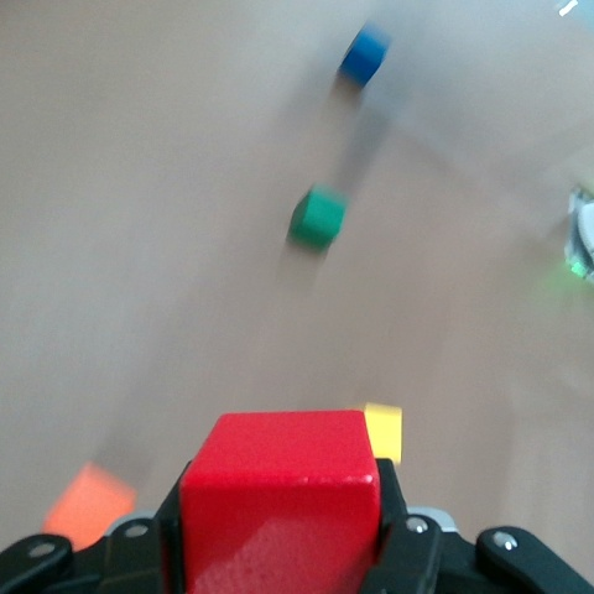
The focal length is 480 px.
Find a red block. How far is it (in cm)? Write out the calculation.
Location: (280, 489)
Endpoints: (181, 502), (379, 502)
Apparent size = 379 - 181 = 198 px
Physical size ~ 5.0 cm
Depth = focal length * physical size / apparent size = 480 * 5.0 / 198 = 12.1 cm
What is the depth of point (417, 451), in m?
0.590
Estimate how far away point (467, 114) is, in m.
0.852
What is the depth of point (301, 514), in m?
0.119
